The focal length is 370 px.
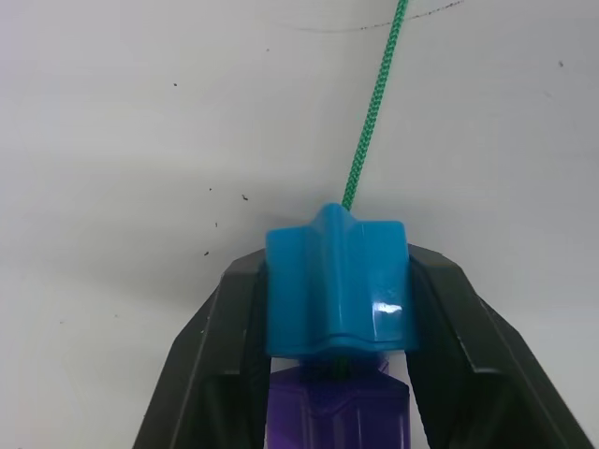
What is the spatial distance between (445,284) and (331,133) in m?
0.06

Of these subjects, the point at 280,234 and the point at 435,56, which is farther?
the point at 435,56

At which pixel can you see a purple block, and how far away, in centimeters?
(340, 416), 8.0 centimeters

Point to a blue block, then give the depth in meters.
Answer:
(338, 285), 0.071 meters

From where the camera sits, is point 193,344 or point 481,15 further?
point 481,15

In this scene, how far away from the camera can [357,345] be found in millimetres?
69

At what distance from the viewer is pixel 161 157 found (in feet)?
0.39

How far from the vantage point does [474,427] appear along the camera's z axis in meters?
0.06

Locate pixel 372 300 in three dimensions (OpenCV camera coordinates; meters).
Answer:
(0.015, 0.016, 0.076)

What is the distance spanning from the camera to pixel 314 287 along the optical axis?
7.6cm

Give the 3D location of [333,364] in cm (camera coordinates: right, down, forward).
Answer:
(0.8, 3.3, 8.7)

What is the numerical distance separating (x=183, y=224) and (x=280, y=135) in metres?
0.04

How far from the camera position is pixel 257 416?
69mm

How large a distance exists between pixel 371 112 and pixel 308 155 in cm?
2.2

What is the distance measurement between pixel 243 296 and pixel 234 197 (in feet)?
0.17

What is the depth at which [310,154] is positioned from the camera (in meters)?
0.11

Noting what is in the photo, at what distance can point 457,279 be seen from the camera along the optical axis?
0.07 meters

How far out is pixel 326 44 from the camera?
0.361 ft

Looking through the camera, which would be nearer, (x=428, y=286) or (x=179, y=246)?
(x=428, y=286)
